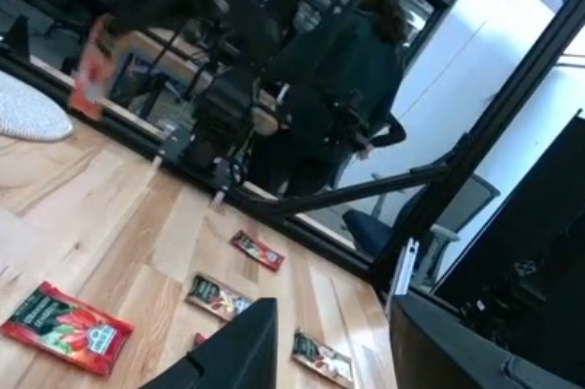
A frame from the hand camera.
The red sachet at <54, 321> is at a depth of 0.327 meters.
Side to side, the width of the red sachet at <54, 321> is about 0.073 meters.
